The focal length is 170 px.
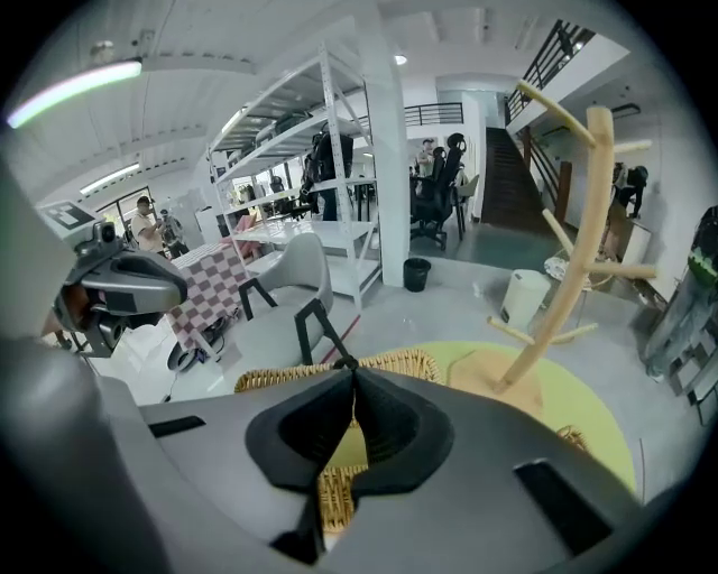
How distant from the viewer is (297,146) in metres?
1.252

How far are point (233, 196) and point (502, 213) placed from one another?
4161mm

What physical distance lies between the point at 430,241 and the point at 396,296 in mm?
794

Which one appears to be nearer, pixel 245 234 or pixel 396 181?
pixel 396 181

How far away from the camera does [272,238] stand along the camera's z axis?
62.45 inches

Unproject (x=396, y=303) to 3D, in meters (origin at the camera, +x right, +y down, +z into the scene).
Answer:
(0.348, 0.177, 1.504)

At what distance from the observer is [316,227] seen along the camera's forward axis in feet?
5.508

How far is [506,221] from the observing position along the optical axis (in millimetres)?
2275

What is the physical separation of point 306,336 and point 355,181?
1055mm

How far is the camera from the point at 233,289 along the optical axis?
113.8 centimetres

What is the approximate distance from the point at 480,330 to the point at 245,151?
9.205 ft

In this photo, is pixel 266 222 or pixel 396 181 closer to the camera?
pixel 396 181

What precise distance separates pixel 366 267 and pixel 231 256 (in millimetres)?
1226

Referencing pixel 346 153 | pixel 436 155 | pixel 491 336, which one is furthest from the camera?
pixel 436 155

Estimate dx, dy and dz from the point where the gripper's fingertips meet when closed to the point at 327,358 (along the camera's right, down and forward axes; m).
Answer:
(-0.209, 0.465, 1.004)

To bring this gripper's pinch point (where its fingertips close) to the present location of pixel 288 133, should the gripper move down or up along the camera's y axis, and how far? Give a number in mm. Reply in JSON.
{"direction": "up", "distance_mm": 1077}

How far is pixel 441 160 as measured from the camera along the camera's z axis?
5.819 ft

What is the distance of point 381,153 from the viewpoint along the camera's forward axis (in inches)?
44.42

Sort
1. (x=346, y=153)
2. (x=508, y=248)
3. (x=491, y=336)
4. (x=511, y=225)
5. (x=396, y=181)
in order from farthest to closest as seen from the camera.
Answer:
(x=511, y=225), (x=508, y=248), (x=396, y=181), (x=491, y=336), (x=346, y=153)

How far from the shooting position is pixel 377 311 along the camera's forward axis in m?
1.454

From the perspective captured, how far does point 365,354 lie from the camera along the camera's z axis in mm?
1118

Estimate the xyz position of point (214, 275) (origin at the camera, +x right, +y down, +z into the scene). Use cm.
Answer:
(-102.3, -6.1, 99.7)

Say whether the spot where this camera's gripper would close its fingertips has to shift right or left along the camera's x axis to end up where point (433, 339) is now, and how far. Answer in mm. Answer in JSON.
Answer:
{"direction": "right", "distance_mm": 554}

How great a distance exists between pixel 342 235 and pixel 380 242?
0.406m

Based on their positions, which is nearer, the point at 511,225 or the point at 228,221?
the point at 228,221

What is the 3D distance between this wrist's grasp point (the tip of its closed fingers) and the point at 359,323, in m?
1.282

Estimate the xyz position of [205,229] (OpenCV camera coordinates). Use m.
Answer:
(-3.891, -1.396, 3.352)
